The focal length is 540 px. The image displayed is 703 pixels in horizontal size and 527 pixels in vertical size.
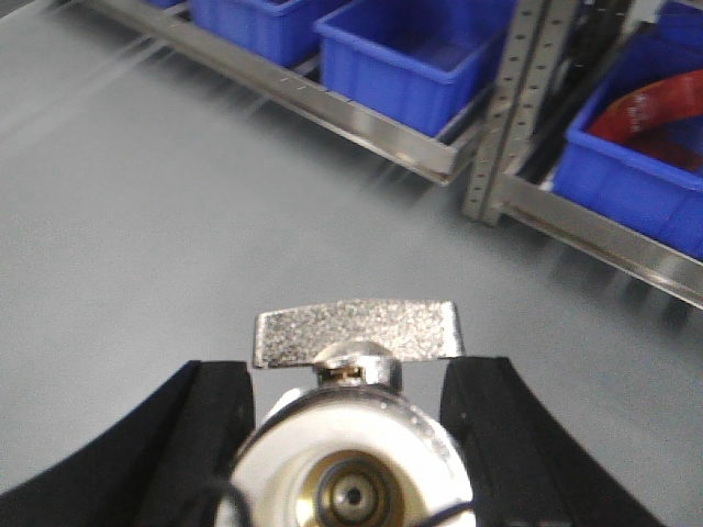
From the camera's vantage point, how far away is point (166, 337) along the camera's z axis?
128.6cm

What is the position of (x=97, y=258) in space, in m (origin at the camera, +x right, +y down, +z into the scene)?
(-0.626, 0.050, 1.413)

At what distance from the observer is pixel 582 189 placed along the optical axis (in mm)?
1233

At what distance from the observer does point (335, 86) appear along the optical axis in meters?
1.495

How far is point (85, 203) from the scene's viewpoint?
152.6 cm

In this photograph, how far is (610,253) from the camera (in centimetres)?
133.0

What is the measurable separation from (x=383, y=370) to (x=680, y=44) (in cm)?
163.7

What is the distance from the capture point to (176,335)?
1.292 metres

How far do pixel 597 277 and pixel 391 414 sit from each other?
4.795 ft

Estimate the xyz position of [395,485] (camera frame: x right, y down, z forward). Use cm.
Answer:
(1.1, 4.6, 10.1)

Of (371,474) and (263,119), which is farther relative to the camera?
(263,119)

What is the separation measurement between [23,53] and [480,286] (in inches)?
69.88

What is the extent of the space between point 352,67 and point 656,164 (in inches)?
28.84

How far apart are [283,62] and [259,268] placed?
658 millimetres

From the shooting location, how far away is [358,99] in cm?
148.7

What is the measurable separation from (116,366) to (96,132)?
81.1 centimetres

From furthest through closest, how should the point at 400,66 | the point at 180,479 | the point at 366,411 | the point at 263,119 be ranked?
the point at 263,119, the point at 400,66, the point at 366,411, the point at 180,479

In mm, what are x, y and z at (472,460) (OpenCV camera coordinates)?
(22, 37, 91)

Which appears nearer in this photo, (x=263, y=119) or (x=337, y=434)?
(x=337, y=434)

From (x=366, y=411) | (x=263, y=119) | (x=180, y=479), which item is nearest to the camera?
(x=180, y=479)

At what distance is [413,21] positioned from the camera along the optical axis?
1.799 meters

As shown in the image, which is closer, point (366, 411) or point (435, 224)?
point (366, 411)

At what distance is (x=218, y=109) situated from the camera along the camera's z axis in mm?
1775
